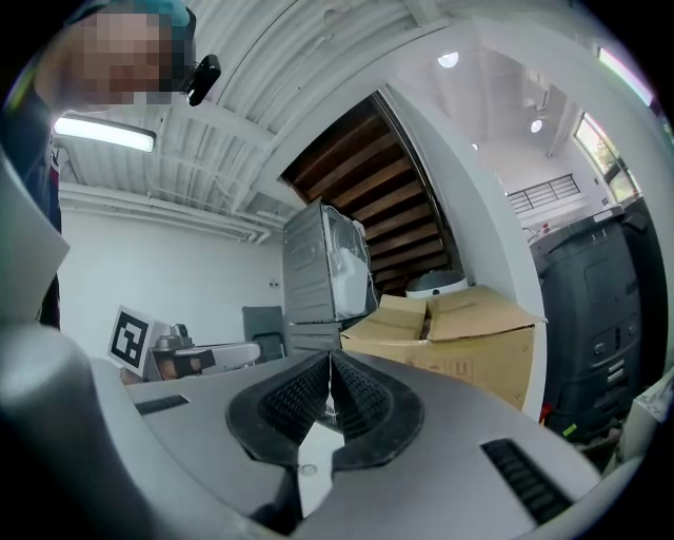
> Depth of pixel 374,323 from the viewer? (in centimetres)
66.6 centimetres
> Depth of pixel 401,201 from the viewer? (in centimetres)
153.9 centimetres
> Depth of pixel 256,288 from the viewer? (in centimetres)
235.6 centimetres
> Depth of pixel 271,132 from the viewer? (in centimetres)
119.5 centimetres
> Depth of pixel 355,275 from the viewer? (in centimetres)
102.7 centimetres
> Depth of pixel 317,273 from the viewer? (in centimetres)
98.3 centimetres
